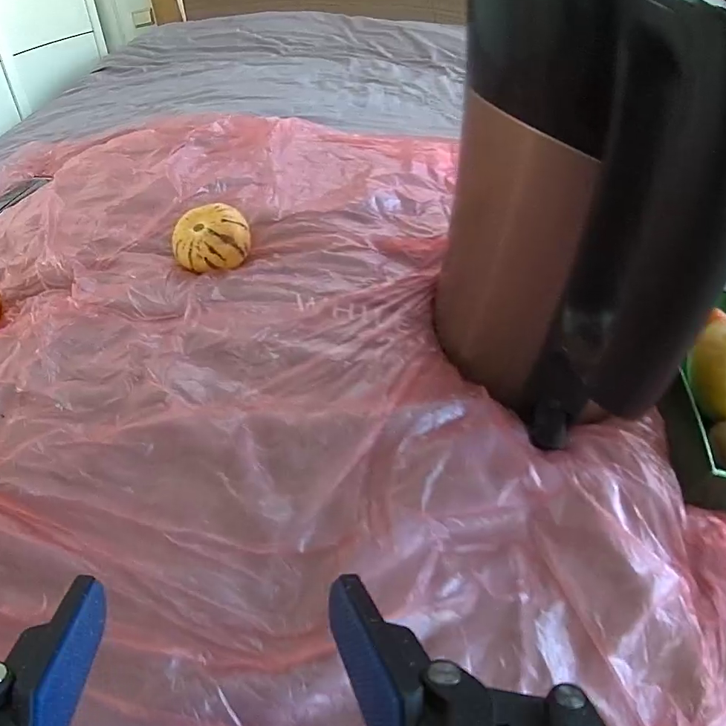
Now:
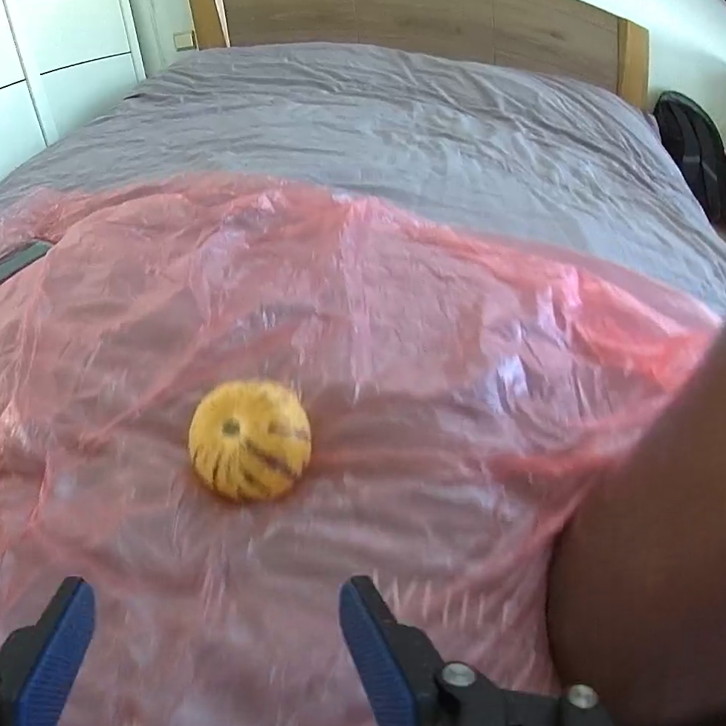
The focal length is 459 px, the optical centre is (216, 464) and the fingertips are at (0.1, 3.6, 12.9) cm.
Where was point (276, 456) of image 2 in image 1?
[227, 235]
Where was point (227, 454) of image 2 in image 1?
[197, 240]
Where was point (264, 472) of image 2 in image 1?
[221, 245]
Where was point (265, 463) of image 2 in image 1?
[221, 239]
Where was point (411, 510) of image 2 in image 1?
[319, 264]
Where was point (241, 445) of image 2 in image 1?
[205, 232]
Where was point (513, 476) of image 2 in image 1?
[392, 251]
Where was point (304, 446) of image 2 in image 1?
[245, 234]
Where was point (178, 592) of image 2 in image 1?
[169, 318]
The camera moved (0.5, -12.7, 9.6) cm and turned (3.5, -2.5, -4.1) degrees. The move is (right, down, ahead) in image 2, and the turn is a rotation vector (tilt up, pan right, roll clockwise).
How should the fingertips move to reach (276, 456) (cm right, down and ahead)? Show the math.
Match in image 1: (227, 235)
Lens distortion: too large to triangulate
Estimated depth ≈ 18.4 cm
Right of the camera = (x - centre x) · depth / focal length = (276 - 216) · 18.4 / 459 = 2.4 cm
Down from the camera = (y - centre y) · depth / focal length = (456 - 464) · 18.4 / 459 = -0.3 cm
From the fingertips = (right, down, depth) - fingertips = (2.4, -0.3, 18.4) - (0.1, 3.6, 12.9) = (2.3, -3.9, 5.5) cm
Between the fingers? no
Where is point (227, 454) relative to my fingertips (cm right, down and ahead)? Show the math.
Match in image 1: (197, 240)
Lens distortion: too large to triangulate
Estimated depth ≈ 19.0 cm
Right of the camera = (x - centre x) · depth / focal length = (227 - 216) · 19.0 / 459 = 0.5 cm
Down from the camera = (y - centre y) · depth / focal length = (454 - 464) · 19.0 / 459 = -0.4 cm
From the fingertips = (right, down, depth) - fingertips = (0.5, -0.4, 19.0) - (0.1, 3.6, 12.9) = (0.4, -4.0, 6.1) cm
Between the fingers? no
